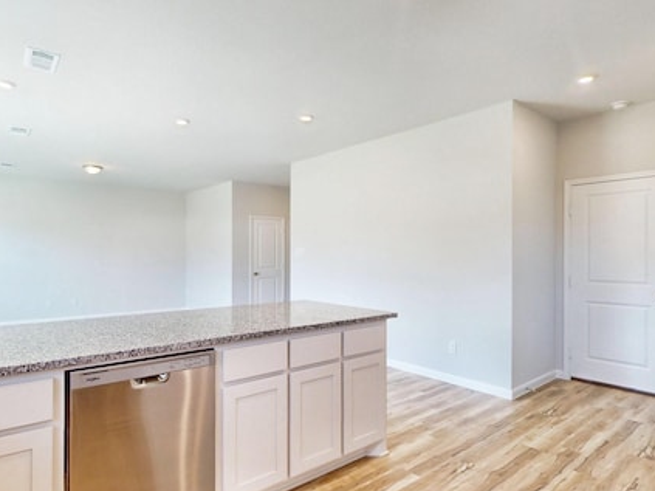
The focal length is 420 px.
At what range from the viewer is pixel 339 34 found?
8.27 ft

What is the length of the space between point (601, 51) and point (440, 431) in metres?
2.74

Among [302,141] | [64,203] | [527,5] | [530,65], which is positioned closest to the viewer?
[527,5]

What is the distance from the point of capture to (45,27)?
7.64ft

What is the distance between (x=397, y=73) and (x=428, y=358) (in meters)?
2.71

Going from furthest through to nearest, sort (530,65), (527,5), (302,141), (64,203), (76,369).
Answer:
(64,203) → (302,141) → (530,65) → (527,5) → (76,369)

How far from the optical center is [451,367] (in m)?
4.08

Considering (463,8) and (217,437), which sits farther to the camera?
(463,8)

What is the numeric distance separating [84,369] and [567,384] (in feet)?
13.5

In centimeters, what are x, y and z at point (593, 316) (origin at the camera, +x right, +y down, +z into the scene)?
(255, 69, 409)

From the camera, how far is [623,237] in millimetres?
3935

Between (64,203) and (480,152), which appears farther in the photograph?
(64,203)

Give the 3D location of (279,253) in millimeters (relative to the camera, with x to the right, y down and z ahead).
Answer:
(-945, 159, 8235)

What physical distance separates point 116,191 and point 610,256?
781 cm

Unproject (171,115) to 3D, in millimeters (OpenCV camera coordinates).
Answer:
(-1447, -1198, 3892)

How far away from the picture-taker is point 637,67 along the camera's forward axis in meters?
3.02

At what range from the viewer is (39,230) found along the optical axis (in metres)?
7.23

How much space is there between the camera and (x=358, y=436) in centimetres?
244

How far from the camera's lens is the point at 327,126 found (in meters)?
4.31

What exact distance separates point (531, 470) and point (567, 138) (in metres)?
3.19

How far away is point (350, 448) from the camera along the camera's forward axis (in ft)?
7.85

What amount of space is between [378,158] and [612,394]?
3.17 meters
